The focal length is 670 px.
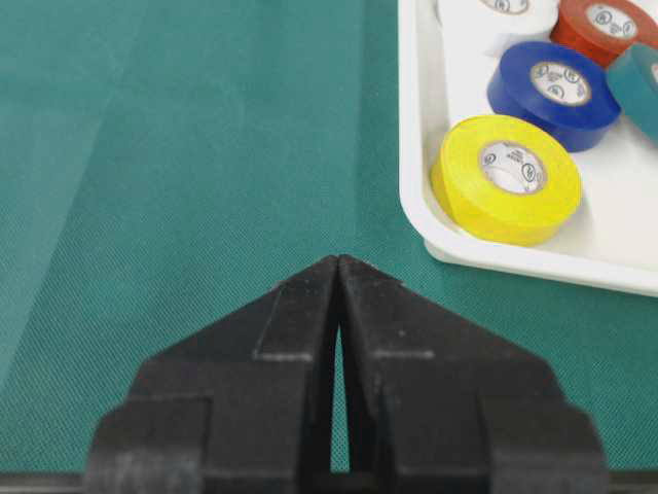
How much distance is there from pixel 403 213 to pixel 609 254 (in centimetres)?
10.1

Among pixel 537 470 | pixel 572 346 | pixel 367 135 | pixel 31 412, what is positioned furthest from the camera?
pixel 367 135

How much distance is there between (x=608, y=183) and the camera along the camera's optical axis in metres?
0.345

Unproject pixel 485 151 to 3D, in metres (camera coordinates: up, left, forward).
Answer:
(0.049, -0.075, 0.309)

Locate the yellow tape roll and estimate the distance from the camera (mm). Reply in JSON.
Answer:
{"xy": [507, 179], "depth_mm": 309}

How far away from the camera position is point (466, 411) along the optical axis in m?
0.081

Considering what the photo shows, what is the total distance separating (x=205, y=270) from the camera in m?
0.278

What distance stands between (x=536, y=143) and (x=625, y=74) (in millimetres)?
73

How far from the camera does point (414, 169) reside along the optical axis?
0.928 ft

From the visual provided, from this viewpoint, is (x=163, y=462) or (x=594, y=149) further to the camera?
(x=594, y=149)

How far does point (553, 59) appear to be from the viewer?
365 mm

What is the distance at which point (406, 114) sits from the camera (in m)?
0.303

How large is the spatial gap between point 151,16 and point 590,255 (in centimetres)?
25.8

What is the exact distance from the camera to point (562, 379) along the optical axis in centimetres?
27.5

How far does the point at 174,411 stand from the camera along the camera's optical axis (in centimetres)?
8.0

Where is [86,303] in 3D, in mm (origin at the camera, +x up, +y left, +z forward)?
(-18, 93, 261)

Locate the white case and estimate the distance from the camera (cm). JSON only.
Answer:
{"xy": [432, 221], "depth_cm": 26.8}

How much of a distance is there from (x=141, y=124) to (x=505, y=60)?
0.634 feet

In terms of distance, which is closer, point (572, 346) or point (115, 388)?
point (115, 388)
